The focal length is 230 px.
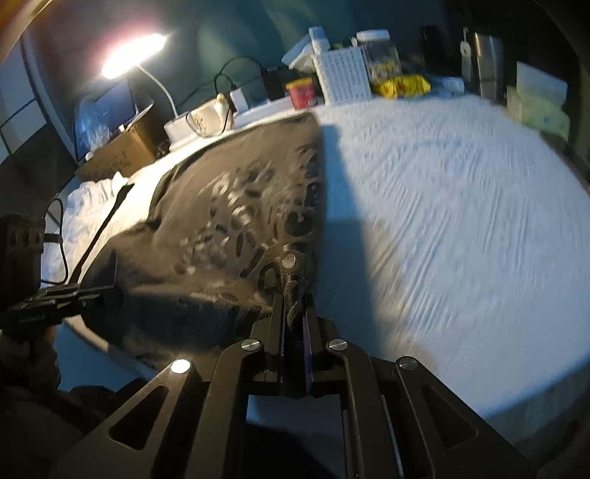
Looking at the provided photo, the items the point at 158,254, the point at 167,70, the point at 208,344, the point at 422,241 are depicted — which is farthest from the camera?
the point at 167,70

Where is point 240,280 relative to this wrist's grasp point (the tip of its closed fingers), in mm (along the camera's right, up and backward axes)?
(-37, 9, -22)

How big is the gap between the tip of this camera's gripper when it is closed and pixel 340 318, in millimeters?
32

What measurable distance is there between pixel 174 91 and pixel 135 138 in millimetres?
167

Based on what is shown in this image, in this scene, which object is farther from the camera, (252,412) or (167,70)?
(167,70)

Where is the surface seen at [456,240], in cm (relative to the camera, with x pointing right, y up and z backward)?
(12.5, 0.0, -14.2)

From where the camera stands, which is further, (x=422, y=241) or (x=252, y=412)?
(x=422, y=241)

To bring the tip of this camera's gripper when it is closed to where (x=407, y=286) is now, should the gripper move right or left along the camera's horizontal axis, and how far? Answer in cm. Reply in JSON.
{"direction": "right", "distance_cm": 7.4}

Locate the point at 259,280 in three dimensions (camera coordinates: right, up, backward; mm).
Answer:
(-22, -26, -146)

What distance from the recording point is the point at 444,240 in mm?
145

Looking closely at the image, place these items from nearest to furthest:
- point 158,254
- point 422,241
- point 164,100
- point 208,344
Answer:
point 208,344
point 422,241
point 158,254
point 164,100

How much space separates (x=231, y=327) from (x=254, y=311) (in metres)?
0.02

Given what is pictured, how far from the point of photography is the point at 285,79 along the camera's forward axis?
0.42 metres

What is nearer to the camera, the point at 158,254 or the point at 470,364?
the point at 470,364

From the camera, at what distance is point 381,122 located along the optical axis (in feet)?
0.95

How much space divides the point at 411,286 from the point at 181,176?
0.31 metres

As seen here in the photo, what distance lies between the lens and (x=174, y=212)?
0.747 feet

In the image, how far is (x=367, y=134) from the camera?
0.897 feet

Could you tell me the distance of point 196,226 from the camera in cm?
20.0

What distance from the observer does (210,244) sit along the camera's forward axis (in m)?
0.18

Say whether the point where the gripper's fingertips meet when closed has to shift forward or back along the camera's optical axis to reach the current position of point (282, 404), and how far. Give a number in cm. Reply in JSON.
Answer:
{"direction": "back", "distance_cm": 1.9}

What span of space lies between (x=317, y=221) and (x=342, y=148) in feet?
0.48

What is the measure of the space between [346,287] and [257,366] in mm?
94

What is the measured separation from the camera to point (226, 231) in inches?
7.20

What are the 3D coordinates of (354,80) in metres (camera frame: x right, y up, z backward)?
(0.117, 0.307, -0.346)

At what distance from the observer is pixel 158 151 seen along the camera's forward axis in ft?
1.69
